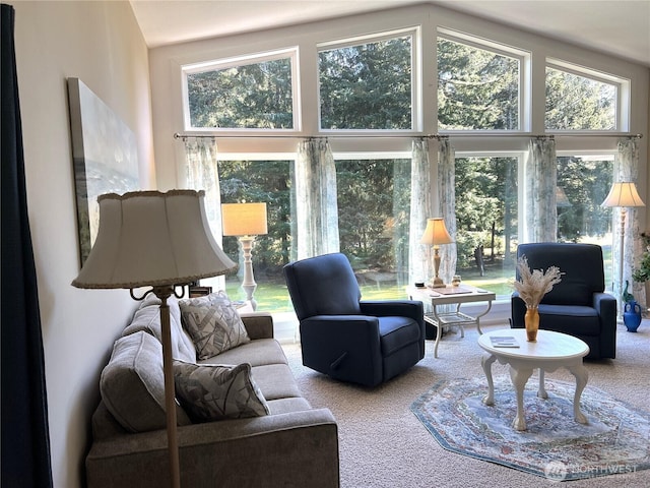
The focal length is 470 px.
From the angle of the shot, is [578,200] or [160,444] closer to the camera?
[160,444]

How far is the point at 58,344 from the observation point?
1.50 meters

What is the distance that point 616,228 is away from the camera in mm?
5371

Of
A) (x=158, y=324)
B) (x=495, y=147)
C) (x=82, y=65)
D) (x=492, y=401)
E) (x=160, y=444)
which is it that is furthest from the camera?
(x=495, y=147)

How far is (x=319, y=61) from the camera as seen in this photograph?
4680 millimetres

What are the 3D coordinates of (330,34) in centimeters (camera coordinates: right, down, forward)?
(6, -207, 461)

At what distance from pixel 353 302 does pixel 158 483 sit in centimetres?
245

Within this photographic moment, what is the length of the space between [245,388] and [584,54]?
5398mm

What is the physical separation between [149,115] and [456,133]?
3.09 metres

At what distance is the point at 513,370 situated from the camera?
279 centimetres

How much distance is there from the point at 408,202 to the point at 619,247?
99.5 inches

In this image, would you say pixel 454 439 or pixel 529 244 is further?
pixel 529 244

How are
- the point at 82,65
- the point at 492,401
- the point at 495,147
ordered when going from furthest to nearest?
the point at 495,147, the point at 492,401, the point at 82,65

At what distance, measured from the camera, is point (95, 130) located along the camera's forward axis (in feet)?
6.70

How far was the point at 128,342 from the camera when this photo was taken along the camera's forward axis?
6.83 ft

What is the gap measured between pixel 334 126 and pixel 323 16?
1025mm

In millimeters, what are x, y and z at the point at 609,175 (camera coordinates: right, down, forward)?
(3402, -819, 5566)

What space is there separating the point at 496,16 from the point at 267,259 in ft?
11.2

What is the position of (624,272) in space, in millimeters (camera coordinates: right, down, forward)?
(3449, 334, 5375)

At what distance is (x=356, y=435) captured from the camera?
2.78 meters

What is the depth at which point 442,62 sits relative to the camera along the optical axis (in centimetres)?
495

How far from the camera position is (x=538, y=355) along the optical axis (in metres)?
2.70

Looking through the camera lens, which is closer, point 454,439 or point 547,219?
point 454,439
